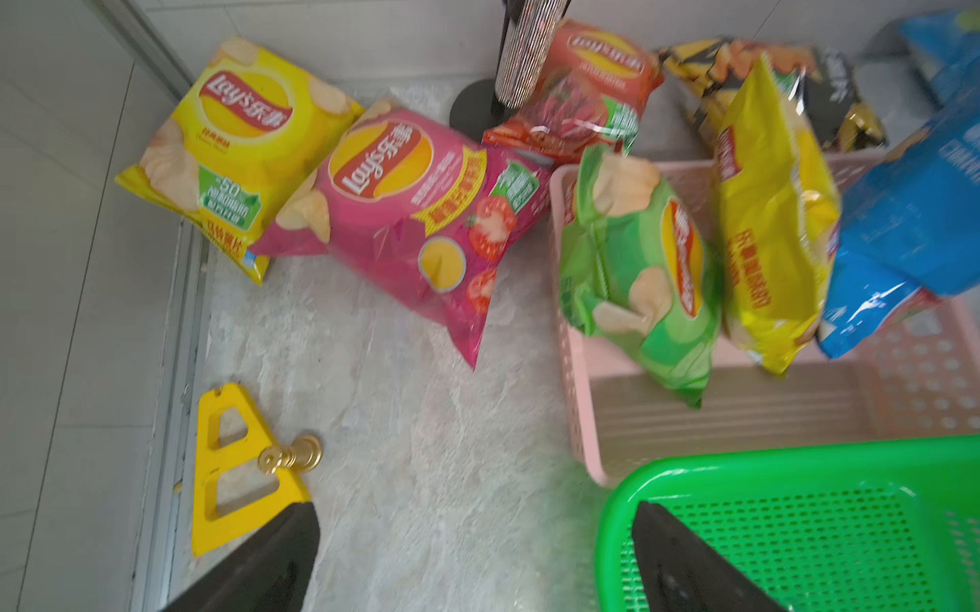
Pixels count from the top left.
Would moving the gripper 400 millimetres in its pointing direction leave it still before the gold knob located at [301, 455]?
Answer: no
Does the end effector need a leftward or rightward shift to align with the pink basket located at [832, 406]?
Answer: Going by the photo, right.
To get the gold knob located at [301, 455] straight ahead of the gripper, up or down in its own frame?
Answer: In the gripper's own frame, the vertical direction toward the gold knob located at [301, 455] is down.
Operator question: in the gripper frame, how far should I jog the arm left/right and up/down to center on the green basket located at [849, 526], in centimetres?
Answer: To center the green basket located at [849, 526] on the tool axis, the gripper moves 33.6 centimetres to the right and 21.0 centimetres down.
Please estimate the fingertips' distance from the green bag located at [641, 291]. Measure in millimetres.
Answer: Distance is 171 millimetres.
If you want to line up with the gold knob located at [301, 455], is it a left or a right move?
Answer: Hmm, left.
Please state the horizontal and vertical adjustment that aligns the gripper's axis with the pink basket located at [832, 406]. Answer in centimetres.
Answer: The sideways and vertical offset from the gripper's axis to the pink basket located at [832, 406] is 35.4 centimetres to the right and 14.2 centimetres down.
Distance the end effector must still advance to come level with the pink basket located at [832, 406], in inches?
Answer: The pink basket located at [832, 406] is 8.0 inches ahead.
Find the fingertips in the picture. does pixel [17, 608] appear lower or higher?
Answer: In the picture, pixel [17, 608] appears lower than the fingertips.
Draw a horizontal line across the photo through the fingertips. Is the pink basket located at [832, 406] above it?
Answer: Yes.
